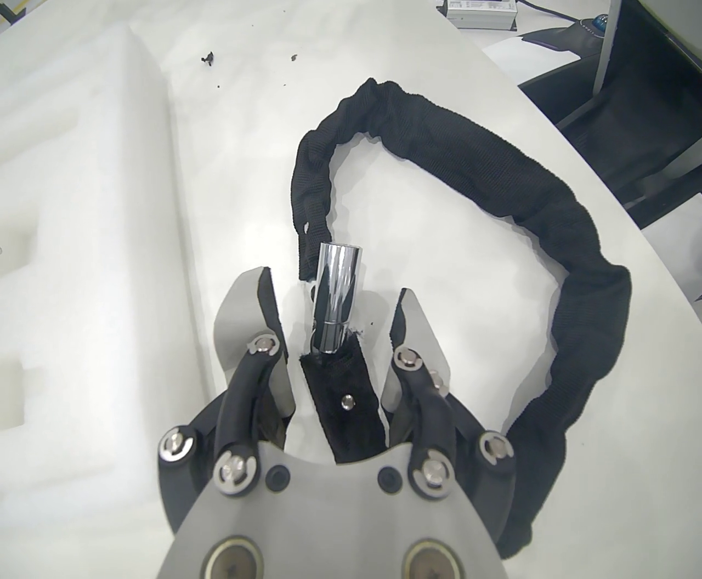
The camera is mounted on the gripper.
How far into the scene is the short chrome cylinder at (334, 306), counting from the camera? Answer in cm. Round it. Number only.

12

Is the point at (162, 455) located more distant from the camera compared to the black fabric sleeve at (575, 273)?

No.

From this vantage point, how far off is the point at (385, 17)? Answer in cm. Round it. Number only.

20

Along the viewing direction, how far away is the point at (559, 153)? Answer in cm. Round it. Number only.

16

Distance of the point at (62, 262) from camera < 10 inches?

Yes.

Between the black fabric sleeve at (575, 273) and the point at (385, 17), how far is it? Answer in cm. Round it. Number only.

24

